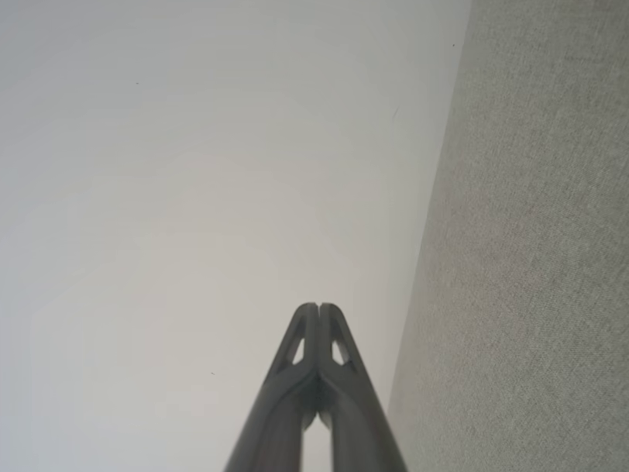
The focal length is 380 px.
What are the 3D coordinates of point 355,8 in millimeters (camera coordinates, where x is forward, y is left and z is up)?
(451, -48, 266)

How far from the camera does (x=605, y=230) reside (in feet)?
0.52

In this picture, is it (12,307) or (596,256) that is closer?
(596,256)

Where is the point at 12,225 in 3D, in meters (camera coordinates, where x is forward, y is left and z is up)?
(0.499, 0.402, 0.015)

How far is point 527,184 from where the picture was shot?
217 mm

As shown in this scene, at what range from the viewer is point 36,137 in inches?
18.21

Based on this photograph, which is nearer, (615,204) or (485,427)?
(615,204)

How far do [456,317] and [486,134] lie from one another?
0.478ft

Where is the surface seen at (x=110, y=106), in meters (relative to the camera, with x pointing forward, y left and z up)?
(0.462, 0.247, 0.157)

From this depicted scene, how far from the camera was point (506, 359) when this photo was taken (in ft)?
0.77

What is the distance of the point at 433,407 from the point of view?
1.208ft

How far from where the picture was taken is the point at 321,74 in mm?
474

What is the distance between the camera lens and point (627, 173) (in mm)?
150

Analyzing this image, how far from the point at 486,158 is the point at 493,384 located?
15.5 centimetres

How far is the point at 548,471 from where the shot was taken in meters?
0.19

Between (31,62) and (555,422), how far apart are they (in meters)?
0.59

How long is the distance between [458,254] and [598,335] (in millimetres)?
157

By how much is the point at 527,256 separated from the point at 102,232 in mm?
510

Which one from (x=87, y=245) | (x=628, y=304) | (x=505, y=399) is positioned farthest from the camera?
(x=87, y=245)

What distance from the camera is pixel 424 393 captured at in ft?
1.30

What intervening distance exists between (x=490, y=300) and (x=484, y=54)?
183 millimetres

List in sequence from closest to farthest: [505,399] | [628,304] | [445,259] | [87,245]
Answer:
[628,304]
[505,399]
[445,259]
[87,245]

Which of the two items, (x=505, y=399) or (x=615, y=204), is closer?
(x=615, y=204)
